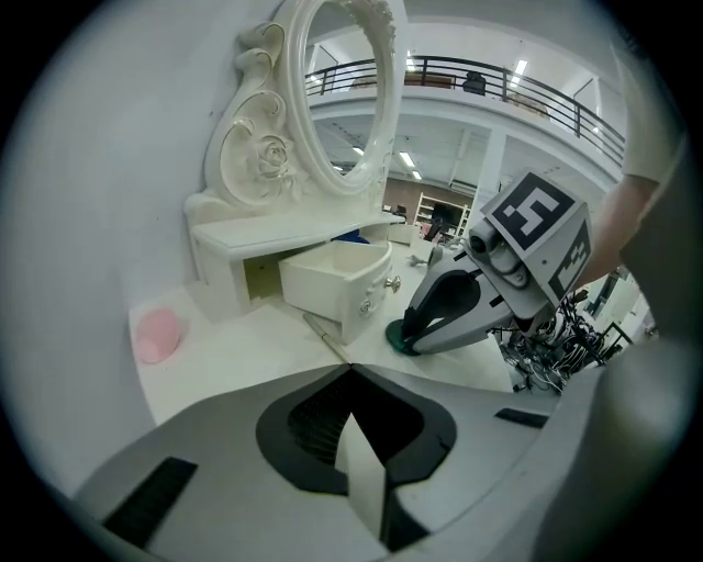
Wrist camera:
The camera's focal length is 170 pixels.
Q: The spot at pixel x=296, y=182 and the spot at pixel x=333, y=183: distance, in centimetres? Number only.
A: 11.2
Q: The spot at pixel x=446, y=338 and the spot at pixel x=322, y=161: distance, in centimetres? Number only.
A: 37.7
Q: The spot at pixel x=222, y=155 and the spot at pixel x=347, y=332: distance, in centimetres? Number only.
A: 26.9
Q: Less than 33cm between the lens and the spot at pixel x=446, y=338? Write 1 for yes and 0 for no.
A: 1
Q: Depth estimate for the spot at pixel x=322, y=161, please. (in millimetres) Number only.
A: 301
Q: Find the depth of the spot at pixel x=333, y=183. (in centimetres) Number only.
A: 36.6
